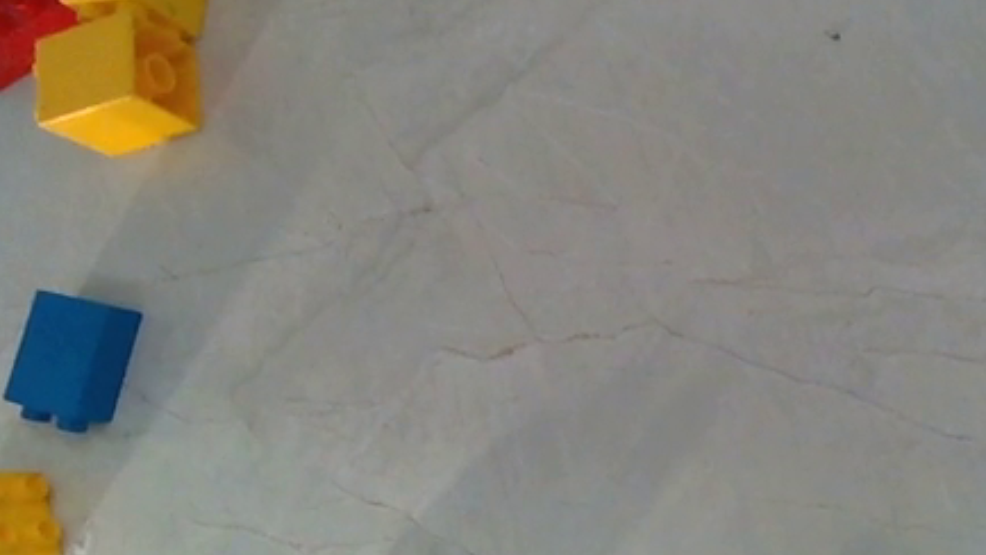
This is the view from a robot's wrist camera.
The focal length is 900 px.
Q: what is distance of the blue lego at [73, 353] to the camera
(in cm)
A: 28.9
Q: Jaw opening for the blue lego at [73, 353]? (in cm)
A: 3.6
